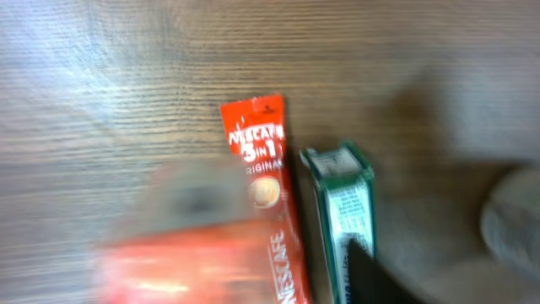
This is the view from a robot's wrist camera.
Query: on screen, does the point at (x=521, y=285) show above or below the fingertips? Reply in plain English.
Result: The point at (x=521, y=285) appears below the fingertips in the shot.
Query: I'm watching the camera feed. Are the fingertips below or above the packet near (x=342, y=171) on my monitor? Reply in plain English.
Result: In the image, the fingertips are below the packet near (x=342, y=171).
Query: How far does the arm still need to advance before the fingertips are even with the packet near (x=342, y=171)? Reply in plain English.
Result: The gripper's remaining advance to be level with the packet near (x=342, y=171) is 0.047 m.
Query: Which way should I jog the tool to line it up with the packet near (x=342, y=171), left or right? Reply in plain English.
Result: To grasp the packet near (x=342, y=171), the jaws have to slide right.
